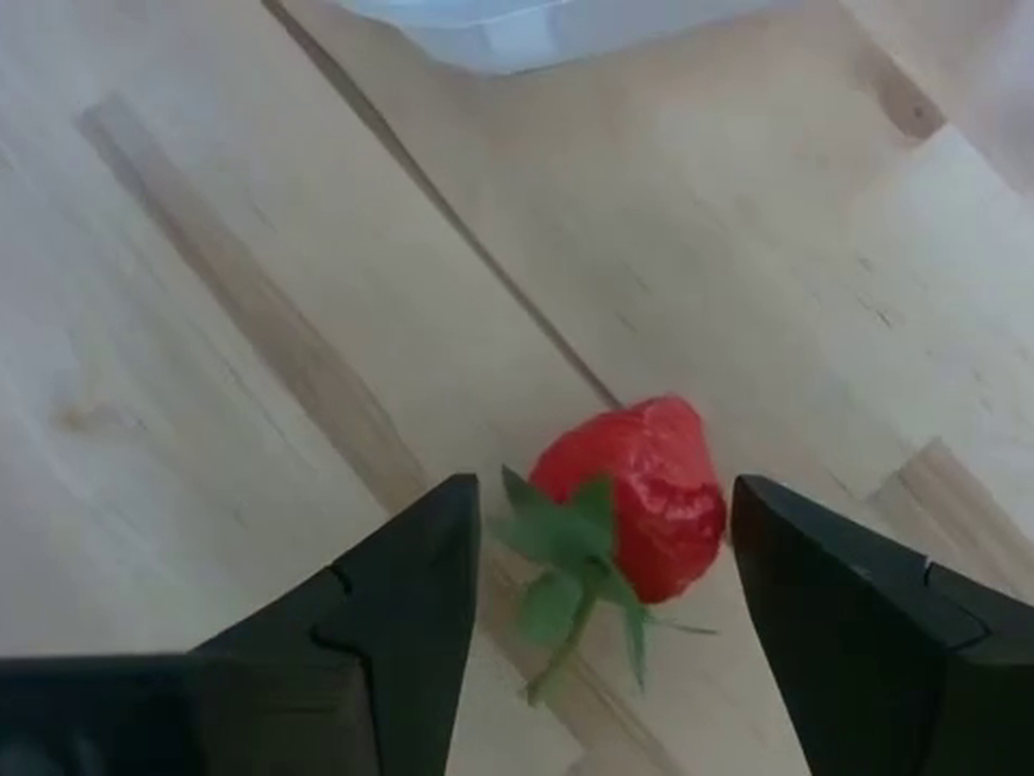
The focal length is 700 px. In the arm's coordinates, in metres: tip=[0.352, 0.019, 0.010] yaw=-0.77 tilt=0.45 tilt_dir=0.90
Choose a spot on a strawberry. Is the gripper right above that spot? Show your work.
Strawberry: pixel (617, 524)
Spot straight below the gripper: (626, 506)
Gap right in the image ≈ -0.001 m
Gap up in the image ≈ -0.003 m
Image right, in the arm's axes = (cos(yaw), sin(yaw)) = (cos(-0.77), sin(-0.77)) = (0.718, -0.696)
Image up, in the arm's axes = (-sin(yaw), cos(yaw)) = (0.696, 0.718)
Move = gap right × image right + gap up × image up = -0.001 × (0.718, -0.696) + (-0.003) × (0.696, 0.718) = (-0.003, -0.001) m
New position = tip + move = (0.352, 0.019) + (-0.003, -0.001) = (0.349, 0.018) m
Distance to move = √((-0.003)² + (-0.001)²) = 0.003 m
Lined up (within 0.02 m)? 0.003 < 0.02, so yes
